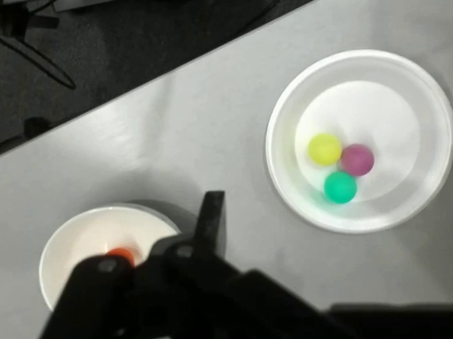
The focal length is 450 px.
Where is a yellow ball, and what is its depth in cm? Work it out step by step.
Pixel: (325, 148)
Edge pixels: (308, 149), (341, 149)
Span in the image = 341 - 308 = 33 px
True span ≈ 3.8 cm
Depth = focal length · true span / span in the image = 450 · 3.8 / 33 = 51.8 cm
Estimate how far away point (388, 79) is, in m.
0.52
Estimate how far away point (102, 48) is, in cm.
125.9
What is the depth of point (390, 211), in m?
0.55
